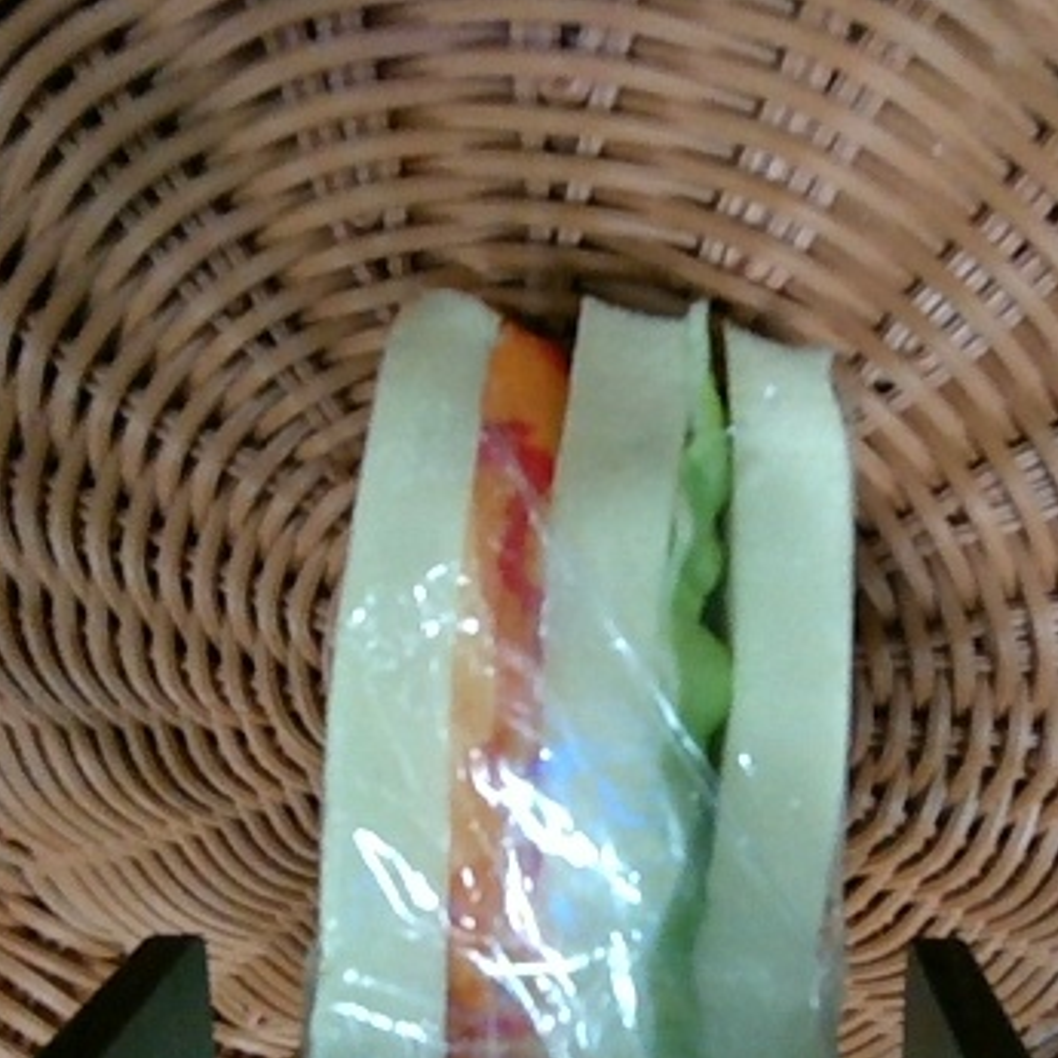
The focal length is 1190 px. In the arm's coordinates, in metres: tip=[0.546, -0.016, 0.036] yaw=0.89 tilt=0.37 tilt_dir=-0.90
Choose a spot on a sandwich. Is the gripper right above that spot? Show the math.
Sandwich: at (590, 835)
Where the gripper would land: (587, 845)
Gap right in the image ≈ 0.008 m
Gap up in the image ≈ 0.053 m
Image right, in the arm's axes = (cos(yaw), sin(yaw)) = (cos(0.89), sin(0.89)) = (0.629, 0.777)
Image up, in the arm's axes = (-sin(yaw), cos(yaw)) = (-0.777, 0.629)
Move = gap right × image right + gap up × image up = 0.008 × (0.629, 0.777) + 0.053 × (-0.777, 0.629) = (-0.036, 0.040) m
New position = tip + move = (0.546, -0.016) + (-0.036, 0.040) = (0.510, 0.024) m
Distance to move = √((-0.036)² + 0.040²) = 0.054 m
Lined up (within 0.02 m)? 0.054 ≥ 0.02, so no
